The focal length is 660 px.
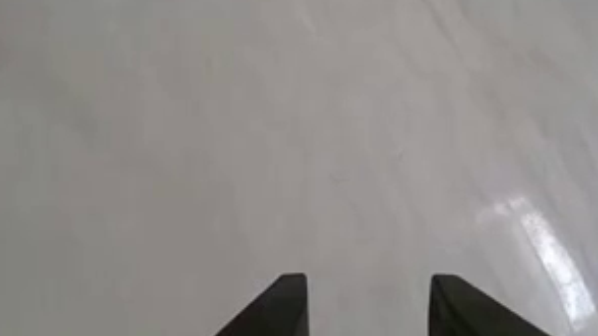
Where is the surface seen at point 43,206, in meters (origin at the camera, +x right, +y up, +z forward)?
(-0.118, -0.018, 0.304)

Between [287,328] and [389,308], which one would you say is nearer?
[287,328]

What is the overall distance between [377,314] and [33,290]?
6.00 inches

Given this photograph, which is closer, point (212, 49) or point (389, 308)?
point (389, 308)

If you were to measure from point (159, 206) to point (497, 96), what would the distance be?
153 millimetres

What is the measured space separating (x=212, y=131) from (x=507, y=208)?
132mm

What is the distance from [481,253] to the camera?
0.832 ft

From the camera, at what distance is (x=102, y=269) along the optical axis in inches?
11.26

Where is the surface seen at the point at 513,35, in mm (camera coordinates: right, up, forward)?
(93, 57, 285)

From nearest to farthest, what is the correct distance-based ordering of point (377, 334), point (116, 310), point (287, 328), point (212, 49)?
point (287, 328)
point (377, 334)
point (116, 310)
point (212, 49)

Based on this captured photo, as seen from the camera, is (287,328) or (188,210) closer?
(287,328)

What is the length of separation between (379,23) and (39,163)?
0.172 m

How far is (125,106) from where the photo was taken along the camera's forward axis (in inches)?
12.37

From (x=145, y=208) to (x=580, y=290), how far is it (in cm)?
18.3

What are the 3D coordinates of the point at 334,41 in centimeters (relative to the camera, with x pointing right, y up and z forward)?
(1.6, 5.7, 30.3)

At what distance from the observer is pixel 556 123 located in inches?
10.49

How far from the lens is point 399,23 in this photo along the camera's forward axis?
0.981 ft

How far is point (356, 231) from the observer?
0.268m

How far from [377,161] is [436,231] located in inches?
1.53

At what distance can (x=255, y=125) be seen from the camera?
0.971 ft

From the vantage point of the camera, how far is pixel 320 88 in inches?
11.64

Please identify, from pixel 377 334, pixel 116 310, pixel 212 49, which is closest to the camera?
pixel 377 334

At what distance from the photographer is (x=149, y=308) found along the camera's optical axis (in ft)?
0.903
